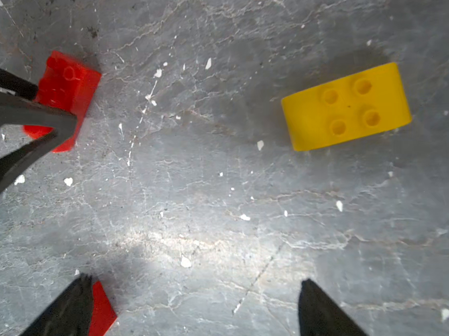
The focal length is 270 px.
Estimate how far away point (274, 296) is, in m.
0.183
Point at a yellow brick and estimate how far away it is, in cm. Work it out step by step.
Position in the image: (354, 106)
Edge pixels: (337, 79), (354, 138)
Apparent size = √((354 − 337)² + (138 − 79)²) = 61 px
Physical size ≈ 3.1 cm
Distance from the camera = focal length × physical size ÷ apparent size = 270 × 3.1 ÷ 61 = 13.7 cm
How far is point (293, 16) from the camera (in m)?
0.168
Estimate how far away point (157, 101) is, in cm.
19.6
